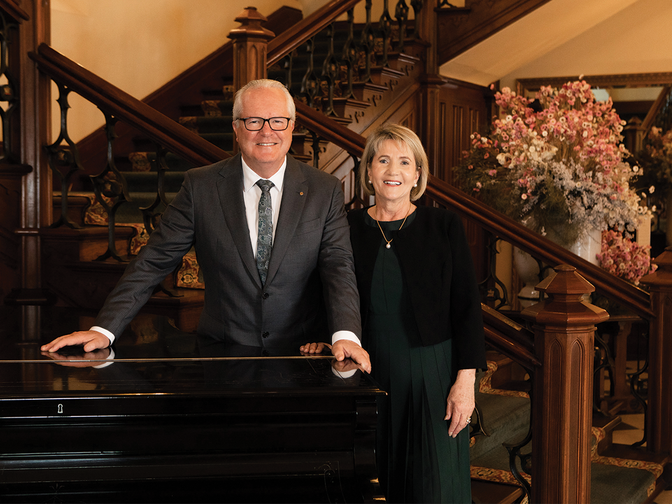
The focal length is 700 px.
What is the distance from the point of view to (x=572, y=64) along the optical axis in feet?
23.1

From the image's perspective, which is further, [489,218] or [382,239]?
[489,218]

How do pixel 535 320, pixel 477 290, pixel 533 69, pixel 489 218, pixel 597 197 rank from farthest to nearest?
pixel 533 69, pixel 597 197, pixel 489 218, pixel 535 320, pixel 477 290

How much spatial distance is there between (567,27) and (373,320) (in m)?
5.46

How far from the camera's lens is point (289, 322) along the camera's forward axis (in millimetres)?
1966

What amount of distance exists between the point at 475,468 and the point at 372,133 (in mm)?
1863

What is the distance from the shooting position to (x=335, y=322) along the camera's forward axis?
5.92 feet

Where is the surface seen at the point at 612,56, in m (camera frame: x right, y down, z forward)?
(2.71, -1.92, 6.85)

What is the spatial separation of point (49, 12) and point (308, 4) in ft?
15.6

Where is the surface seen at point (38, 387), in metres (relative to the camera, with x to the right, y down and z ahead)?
(-0.59, 0.27, 1.38)

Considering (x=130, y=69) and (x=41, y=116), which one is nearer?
(x=41, y=116)

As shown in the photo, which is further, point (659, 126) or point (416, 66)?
point (659, 126)

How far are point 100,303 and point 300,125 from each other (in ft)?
4.13

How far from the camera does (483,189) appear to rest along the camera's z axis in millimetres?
4637

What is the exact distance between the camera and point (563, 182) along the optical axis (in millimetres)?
4180

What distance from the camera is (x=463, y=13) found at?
5.97m

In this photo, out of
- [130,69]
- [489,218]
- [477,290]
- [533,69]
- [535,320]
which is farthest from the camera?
[533,69]

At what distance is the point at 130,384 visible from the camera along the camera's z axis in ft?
4.64

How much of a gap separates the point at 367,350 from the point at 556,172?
8.39 ft

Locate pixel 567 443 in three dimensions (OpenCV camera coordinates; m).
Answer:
(0.78, 0.65, 2.37)

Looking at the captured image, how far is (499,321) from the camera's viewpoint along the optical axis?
2.49 metres

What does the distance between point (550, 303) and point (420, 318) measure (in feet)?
2.21

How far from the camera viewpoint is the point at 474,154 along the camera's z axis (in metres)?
4.81
